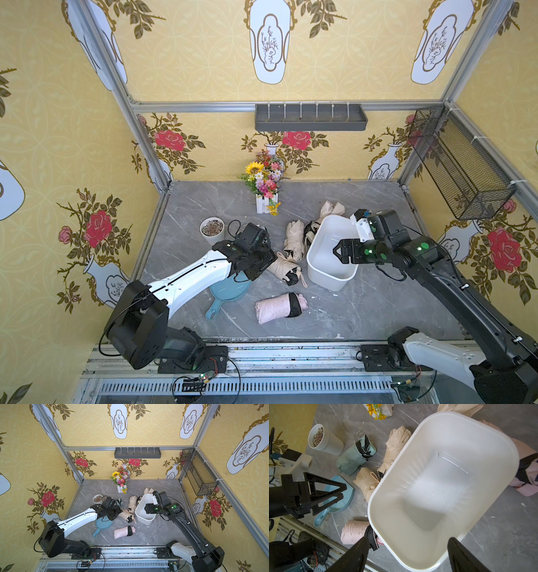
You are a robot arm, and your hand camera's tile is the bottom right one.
[request] How much further along its pointing direction must the tool tip go to reach the level of the storage box at (x=370, y=505)?
[reply] 9 cm
[request] Check: the storage box at (x=370, y=505) lies to the left of the end effector?
[reply] yes
